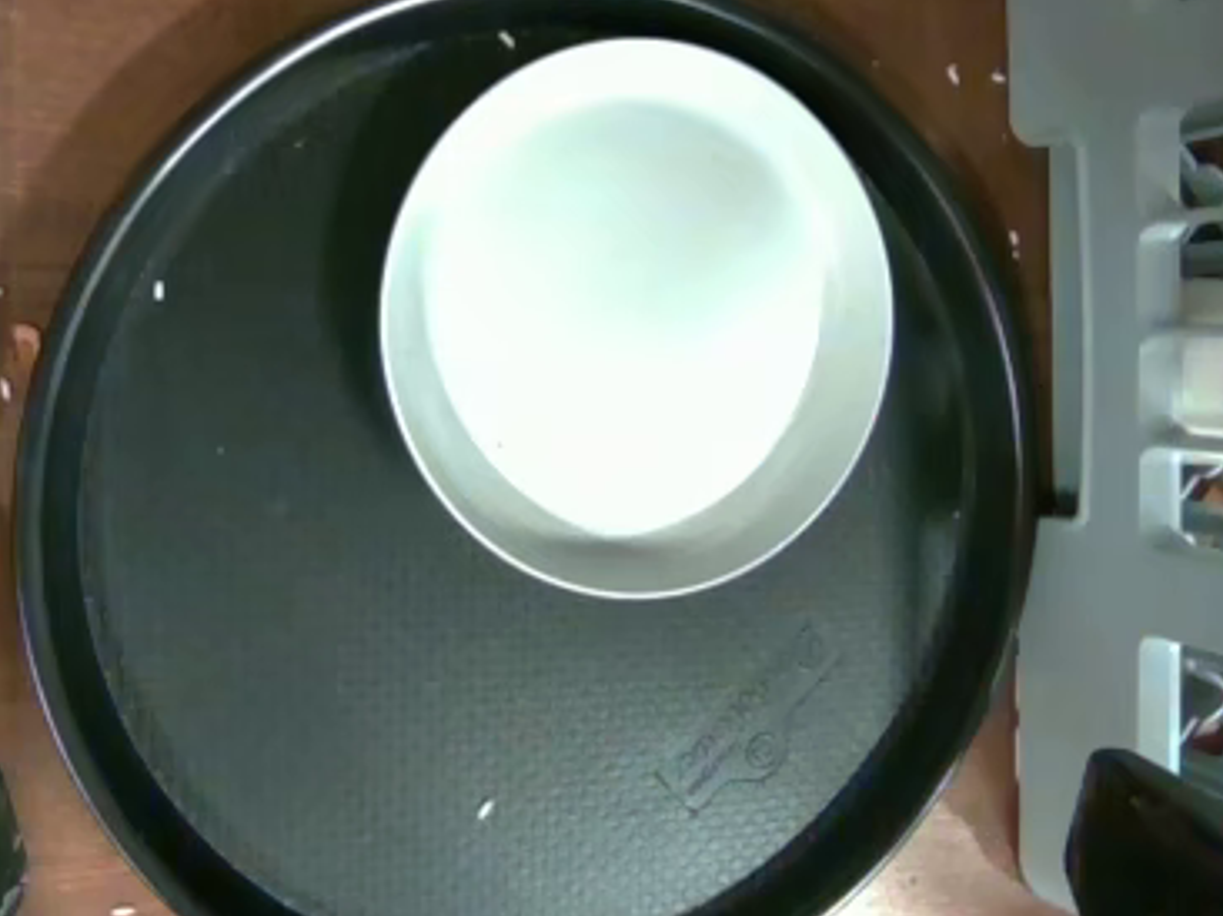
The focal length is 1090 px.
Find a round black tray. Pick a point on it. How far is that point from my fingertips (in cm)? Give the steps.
Where the fingertips would meet: pixel (542, 814), depth ≈ 9.5 cm
Round black tray: pixel (489, 793), depth ≈ 37.8 cm
Forward = object depth - fingertip depth = 37.8 - 9.5 = 28.3 cm
Right of the fingertips ≈ -2.1 cm
Down from the fingertips ≈ 9.3 cm
Distance = √(forward² + right² + down²) = √(28.3² + (-2.1)² + 9.3²) = 29.9 cm
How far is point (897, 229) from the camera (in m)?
0.413
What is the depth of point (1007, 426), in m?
0.422
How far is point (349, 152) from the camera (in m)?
0.347
